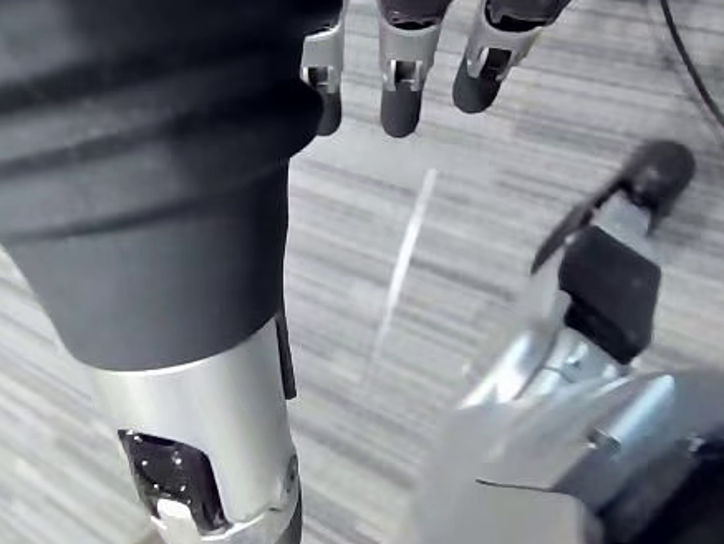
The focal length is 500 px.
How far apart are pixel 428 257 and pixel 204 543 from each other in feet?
2.062

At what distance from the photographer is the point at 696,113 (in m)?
0.552

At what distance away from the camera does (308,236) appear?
74.8 cm

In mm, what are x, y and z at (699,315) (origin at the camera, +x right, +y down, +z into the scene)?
(371, 47, 595)

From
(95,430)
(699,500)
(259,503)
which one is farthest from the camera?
(95,430)

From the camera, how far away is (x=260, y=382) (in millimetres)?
68

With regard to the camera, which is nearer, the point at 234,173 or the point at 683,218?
the point at 234,173

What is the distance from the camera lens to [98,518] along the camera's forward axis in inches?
40.35

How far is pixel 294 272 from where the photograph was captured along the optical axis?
769 mm

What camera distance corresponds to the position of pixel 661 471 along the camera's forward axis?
5.31 inches

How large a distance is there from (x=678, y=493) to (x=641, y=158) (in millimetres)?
535

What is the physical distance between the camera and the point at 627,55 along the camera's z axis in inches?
22.05

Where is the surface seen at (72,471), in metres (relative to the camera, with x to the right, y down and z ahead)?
(-0.611, 0.420, 1.033)

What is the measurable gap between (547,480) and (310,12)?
13.1 cm

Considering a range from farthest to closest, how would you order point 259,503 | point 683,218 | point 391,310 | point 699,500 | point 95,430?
point 95,430, point 391,310, point 683,218, point 699,500, point 259,503

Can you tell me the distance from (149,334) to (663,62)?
0.644 meters

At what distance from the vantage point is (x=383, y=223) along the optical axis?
2.307ft

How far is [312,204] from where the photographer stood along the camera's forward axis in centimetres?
73.7

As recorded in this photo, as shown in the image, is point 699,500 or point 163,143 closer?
point 163,143

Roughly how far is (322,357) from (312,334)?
38 millimetres

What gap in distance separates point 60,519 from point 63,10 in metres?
1.339

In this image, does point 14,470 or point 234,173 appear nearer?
point 234,173

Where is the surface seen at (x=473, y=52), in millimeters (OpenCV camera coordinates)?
(35, -69, 158)
